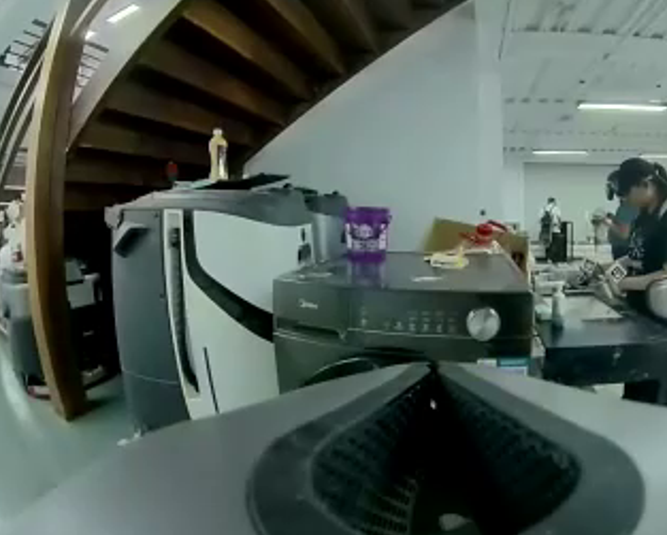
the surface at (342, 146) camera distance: 80.9in
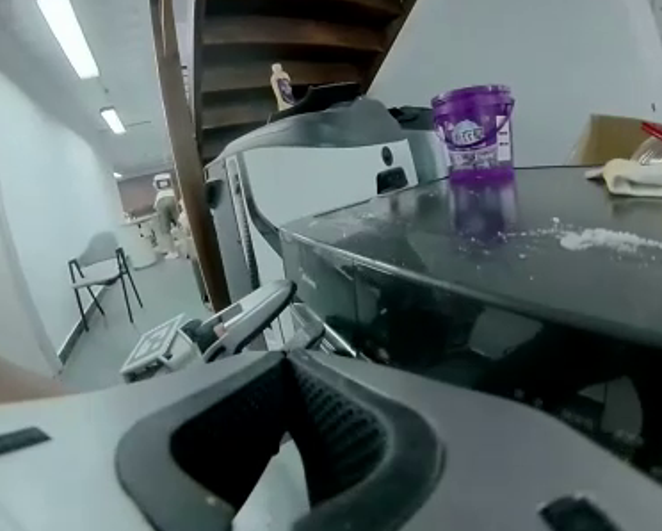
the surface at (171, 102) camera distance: 48.1in
